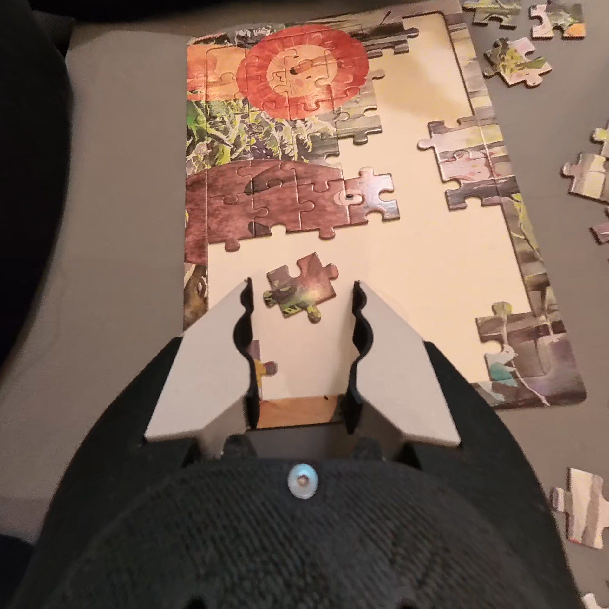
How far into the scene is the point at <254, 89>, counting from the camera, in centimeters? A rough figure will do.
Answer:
Depth: 20 cm.
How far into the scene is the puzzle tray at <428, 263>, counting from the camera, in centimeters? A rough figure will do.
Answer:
Depth: 16 cm.
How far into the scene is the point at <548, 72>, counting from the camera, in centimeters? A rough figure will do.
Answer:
Depth: 18 cm.
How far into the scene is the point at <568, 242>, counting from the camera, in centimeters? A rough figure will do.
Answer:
Depth: 15 cm.
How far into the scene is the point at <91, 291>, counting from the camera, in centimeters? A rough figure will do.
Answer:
Depth: 17 cm.
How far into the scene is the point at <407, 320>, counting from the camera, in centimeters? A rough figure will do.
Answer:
Depth: 15 cm.
